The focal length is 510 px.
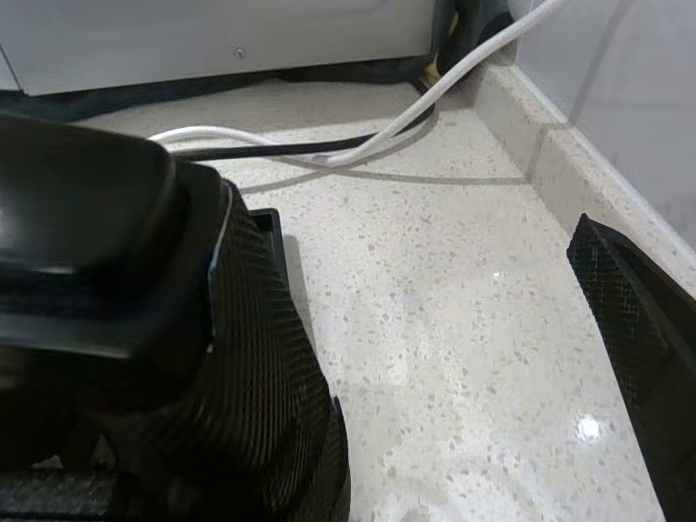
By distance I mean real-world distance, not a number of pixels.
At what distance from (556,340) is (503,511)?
0.095 metres

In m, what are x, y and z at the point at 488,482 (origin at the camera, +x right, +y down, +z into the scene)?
(0.060, 0.094, 0.218)

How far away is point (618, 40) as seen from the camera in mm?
269

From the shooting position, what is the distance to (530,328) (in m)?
0.272

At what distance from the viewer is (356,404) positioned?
0.240 m

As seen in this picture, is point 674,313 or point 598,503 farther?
point 598,503

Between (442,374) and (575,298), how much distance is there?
94 millimetres

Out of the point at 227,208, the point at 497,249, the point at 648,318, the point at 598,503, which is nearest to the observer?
the point at 227,208

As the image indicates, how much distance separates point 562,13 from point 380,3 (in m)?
0.131

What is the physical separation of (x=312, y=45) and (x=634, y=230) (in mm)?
259

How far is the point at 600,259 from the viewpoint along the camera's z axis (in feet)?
0.356

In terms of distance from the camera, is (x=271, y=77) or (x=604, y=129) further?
(x=271, y=77)

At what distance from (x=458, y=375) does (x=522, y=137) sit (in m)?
0.179

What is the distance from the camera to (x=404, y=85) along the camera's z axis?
418mm

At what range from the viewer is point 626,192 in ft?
0.911

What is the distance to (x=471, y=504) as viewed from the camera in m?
0.212

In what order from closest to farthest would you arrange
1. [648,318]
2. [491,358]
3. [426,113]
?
[648,318], [491,358], [426,113]

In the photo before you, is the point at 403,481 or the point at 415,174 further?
the point at 415,174

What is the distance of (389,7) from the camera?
376mm

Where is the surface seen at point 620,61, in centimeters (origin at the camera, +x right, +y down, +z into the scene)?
(14.5, -10.6, 27.0)

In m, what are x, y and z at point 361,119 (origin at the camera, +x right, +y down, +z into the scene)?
(0.011, -0.107, 0.386)

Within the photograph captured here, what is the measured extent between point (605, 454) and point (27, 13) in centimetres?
41.3

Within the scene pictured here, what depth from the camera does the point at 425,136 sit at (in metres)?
0.376
